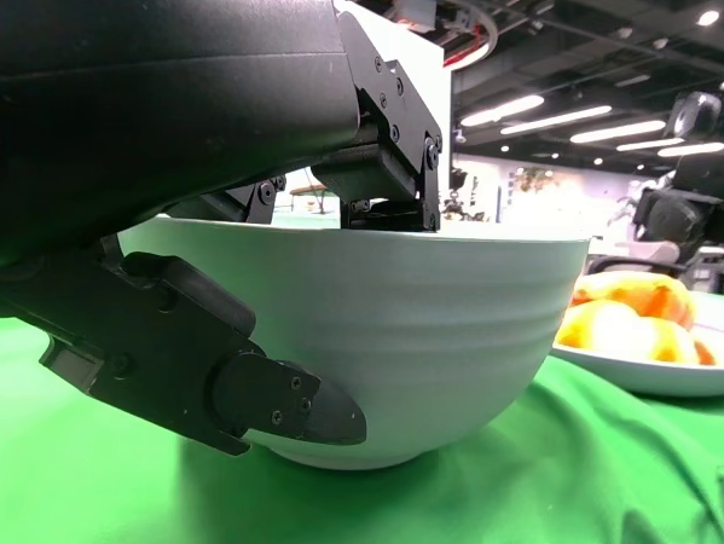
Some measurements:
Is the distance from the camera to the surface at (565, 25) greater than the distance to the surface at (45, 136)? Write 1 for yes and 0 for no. 1
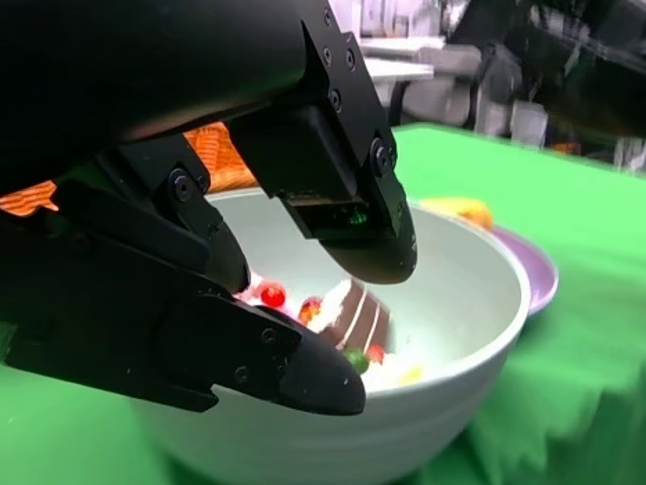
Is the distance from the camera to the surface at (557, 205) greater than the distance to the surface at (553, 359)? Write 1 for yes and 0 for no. 1
